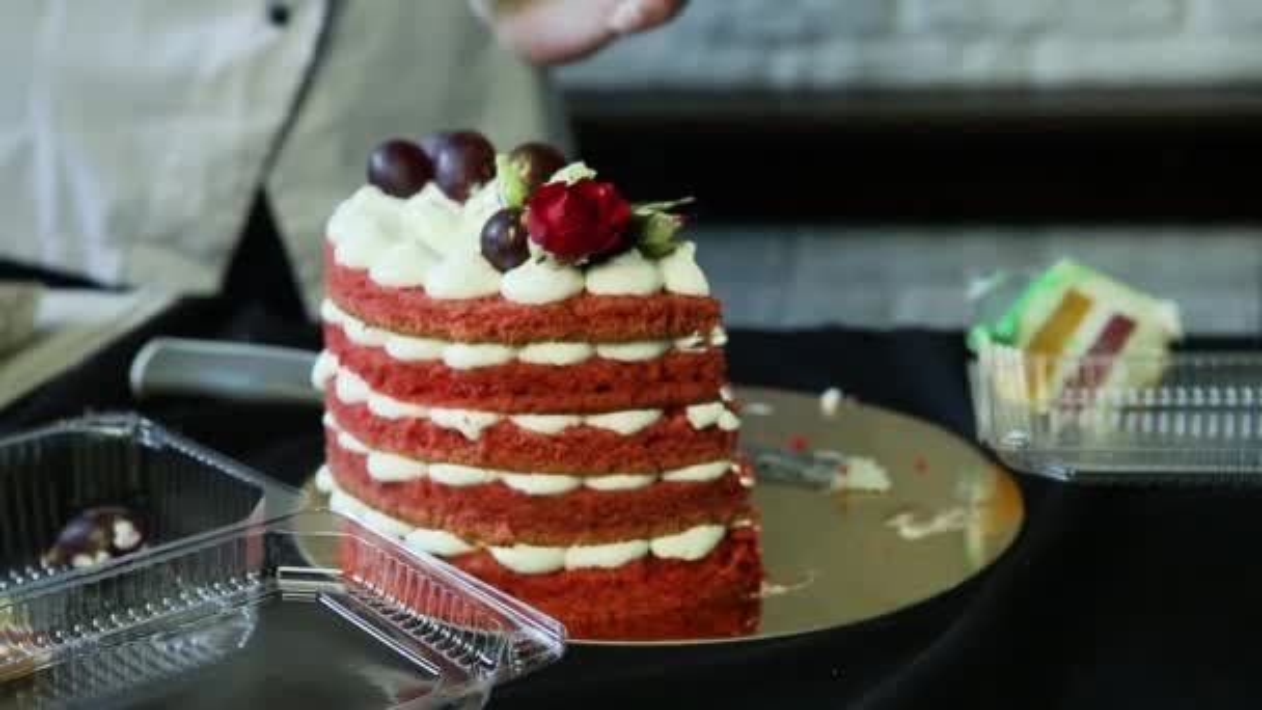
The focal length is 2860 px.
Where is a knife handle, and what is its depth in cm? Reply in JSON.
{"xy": [223, 370], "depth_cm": 119.0}
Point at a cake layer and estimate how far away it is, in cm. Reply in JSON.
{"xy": [632, 592], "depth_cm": 99.5}
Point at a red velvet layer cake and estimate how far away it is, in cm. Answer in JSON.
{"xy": [538, 389], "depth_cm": 98.0}
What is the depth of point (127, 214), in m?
1.547
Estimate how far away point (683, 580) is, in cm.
100.0
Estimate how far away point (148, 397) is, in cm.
120.8
